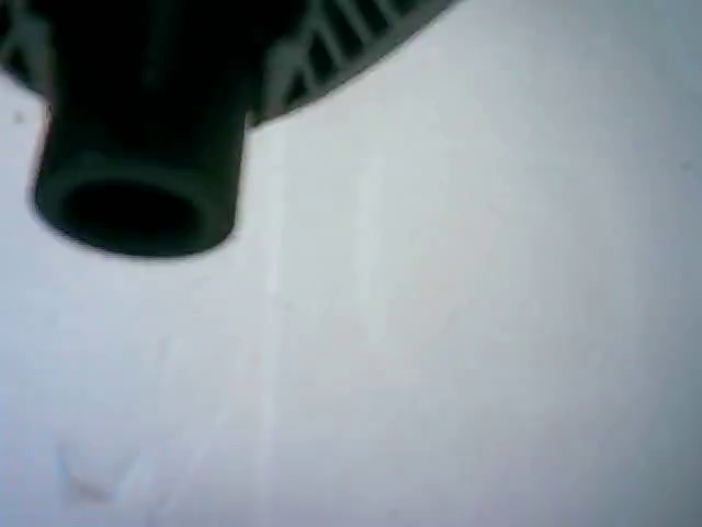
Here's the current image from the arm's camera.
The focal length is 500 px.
need distance the spot at x=538, y=508 to the spot at x=524, y=206
Use meters.
Answer:
0.177
How far apart are the spot at x=637, y=70 and the spot at x=565, y=378 in real space, point to point in meters?
Answer:
0.137
From the camera's viewpoint, is the spot at x=699, y=367 closer in than the spot at x=330, y=109?
Answer:
No
Which is nearer in depth, the spot at x=565, y=378 or the spot at x=538, y=508?
Answer:
spot at x=565, y=378
What's the depth to the spot at x=524, y=206 in meters?
Answer:
0.203
Check whether the distance from the camera to the spot at x=637, y=70 is below 0.4 m.
Answer:
Yes
